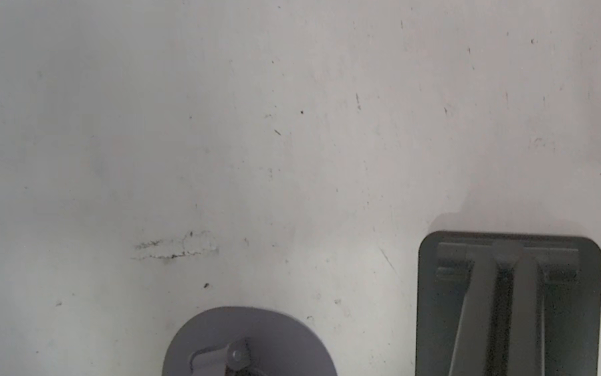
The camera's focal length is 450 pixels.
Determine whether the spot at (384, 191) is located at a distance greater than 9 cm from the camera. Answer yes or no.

yes

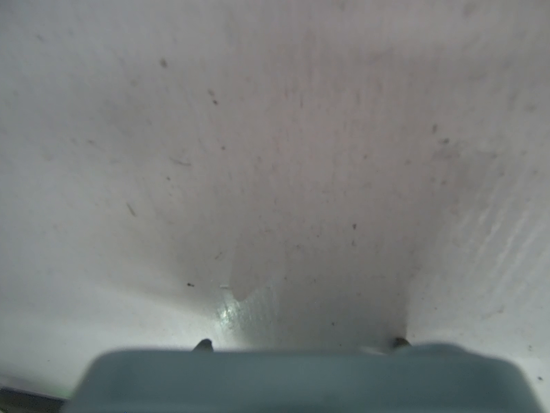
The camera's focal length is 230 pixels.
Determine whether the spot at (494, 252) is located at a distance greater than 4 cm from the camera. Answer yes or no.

yes

